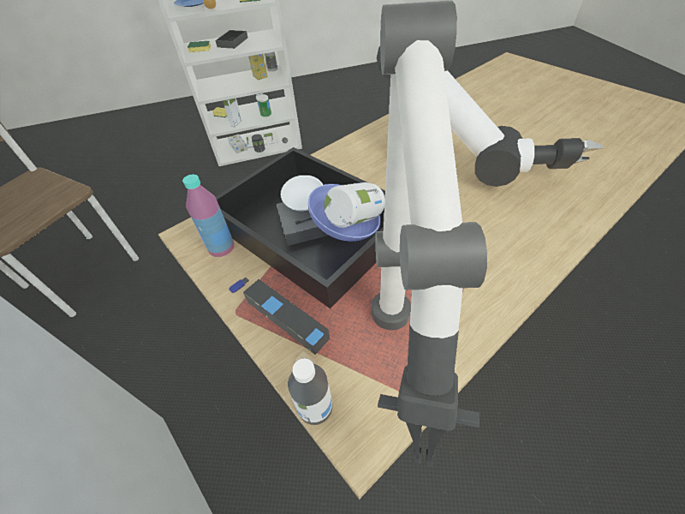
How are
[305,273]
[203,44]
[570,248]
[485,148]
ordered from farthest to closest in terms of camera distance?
[203,44] > [485,148] > [570,248] > [305,273]

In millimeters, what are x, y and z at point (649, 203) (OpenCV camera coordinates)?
(1690, -295, 2006)

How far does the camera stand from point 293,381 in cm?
52.6

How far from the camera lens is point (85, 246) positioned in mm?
2018

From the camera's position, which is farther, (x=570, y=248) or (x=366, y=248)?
(x=570, y=248)

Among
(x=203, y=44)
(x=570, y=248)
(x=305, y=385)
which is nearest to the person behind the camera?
(x=305, y=385)

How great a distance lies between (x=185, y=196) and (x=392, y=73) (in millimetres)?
2166

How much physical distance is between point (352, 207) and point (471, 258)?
0.452 metres

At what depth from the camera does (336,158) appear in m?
1.102

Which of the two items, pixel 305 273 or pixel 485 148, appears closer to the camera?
pixel 305 273

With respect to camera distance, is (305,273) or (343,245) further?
(343,245)

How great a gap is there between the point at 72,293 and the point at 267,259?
1.538 metres

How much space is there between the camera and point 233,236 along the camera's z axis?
883 mm

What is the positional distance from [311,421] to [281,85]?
2103 millimetres

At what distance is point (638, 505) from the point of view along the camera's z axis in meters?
1.136

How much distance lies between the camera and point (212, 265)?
0.849 m

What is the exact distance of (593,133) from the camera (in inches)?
44.06

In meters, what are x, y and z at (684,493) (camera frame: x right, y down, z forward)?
(1.080, 0.745, 1.151)

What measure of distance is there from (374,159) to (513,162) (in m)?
0.388

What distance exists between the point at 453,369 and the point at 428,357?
33 mm

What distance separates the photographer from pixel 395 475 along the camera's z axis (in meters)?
1.225

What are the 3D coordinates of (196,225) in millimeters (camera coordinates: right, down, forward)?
(-318, -68, 794)

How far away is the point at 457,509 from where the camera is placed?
1.154 m
